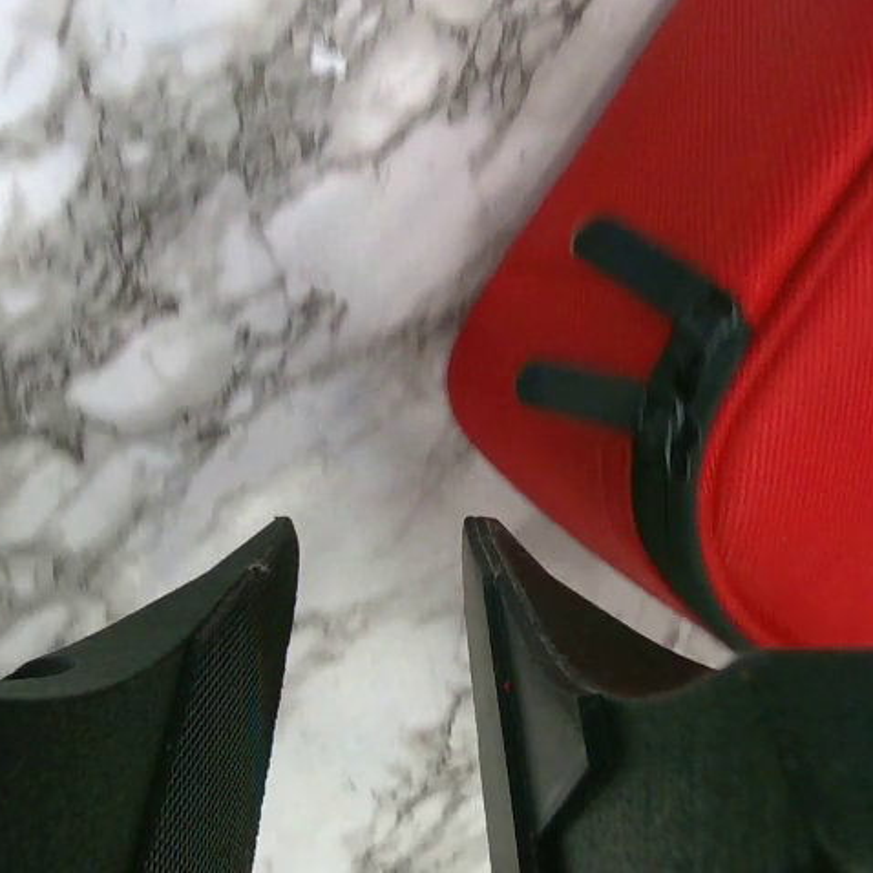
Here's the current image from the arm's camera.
1. How far ahead of the fingertips, in the direction they point, is the red case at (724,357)? Reply in plain English.
The red case is 0.7 cm ahead.
2. Would lining up on the red case mean heading right? (Y/N)
Y
